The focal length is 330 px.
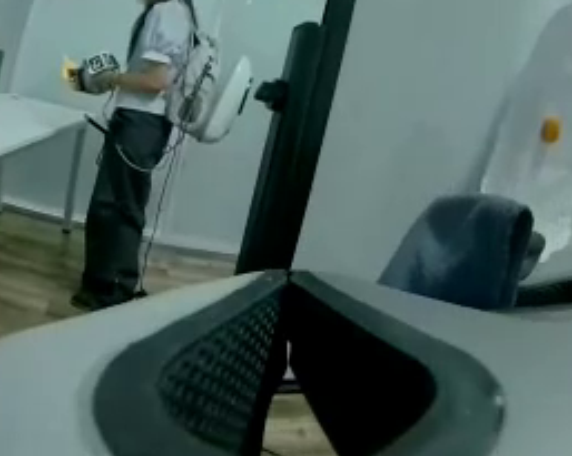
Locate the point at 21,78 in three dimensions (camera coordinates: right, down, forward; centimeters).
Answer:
(-167.5, -80.8, 162.0)

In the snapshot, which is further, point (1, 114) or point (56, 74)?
point (56, 74)

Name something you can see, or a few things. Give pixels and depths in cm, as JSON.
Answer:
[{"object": "cloth", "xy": [475, 250], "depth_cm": 14.5}]

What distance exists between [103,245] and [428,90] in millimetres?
1402

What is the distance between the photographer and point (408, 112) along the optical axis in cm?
26.2

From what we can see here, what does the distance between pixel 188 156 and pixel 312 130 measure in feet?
6.25

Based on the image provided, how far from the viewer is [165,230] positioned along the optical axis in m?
2.16

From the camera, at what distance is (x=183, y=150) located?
197.6 centimetres

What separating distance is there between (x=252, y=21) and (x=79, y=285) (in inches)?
73.48

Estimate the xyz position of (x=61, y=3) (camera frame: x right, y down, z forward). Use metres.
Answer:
(-1.429, -1.282, 1.508)

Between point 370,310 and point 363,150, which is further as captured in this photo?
point 363,150

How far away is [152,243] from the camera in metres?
2.11

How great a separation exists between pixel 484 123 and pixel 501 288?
22.2cm

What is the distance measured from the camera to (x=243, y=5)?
5.996 feet

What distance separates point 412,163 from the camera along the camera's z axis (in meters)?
0.28

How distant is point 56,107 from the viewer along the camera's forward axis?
1.68 metres

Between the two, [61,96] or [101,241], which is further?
[61,96]

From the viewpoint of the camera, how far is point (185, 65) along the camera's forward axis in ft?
3.78
